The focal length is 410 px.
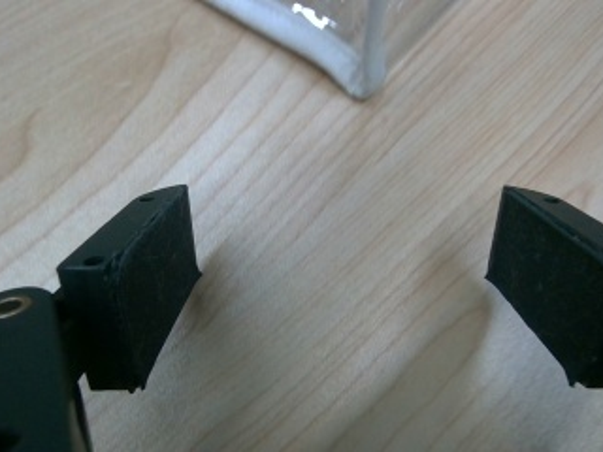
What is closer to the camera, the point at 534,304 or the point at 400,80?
the point at 534,304

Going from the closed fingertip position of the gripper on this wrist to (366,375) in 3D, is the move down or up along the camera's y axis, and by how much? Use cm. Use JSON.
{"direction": "down", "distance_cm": 4.2}

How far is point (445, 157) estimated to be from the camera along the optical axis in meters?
0.122

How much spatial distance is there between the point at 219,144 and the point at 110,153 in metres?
0.032

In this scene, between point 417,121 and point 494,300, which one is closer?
point 494,300

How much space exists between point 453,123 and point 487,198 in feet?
0.088

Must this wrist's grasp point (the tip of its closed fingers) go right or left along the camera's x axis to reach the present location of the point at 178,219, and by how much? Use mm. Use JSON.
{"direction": "left", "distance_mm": 36}

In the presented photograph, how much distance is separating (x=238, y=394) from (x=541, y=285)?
0.072m

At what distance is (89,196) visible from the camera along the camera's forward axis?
0.391 feet

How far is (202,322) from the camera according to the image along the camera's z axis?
4.17 inches

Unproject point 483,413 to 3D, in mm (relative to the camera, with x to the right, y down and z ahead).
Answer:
(44, 45, 97)

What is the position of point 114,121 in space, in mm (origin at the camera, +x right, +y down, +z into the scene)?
(-58, -32, 128)

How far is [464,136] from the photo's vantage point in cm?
12.5

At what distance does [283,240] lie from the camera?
114 millimetres

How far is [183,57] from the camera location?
137 millimetres

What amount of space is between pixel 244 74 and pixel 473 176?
8.0 centimetres

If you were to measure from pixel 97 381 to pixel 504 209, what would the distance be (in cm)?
8.9

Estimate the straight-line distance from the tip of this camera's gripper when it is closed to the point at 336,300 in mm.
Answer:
24

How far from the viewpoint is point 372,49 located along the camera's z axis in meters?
0.133

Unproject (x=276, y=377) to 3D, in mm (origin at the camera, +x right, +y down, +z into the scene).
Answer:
(-6, 37, 101)

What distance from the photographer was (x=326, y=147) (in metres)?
0.124

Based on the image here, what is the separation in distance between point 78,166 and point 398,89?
0.101 m

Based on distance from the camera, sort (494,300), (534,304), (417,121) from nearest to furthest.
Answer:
1. (534,304)
2. (494,300)
3. (417,121)

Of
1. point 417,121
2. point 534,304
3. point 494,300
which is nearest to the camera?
point 534,304

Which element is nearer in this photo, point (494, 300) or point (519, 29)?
point (494, 300)

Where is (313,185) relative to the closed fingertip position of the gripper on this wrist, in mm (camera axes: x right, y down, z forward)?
(-6, -7, 12)

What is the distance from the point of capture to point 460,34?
139 millimetres
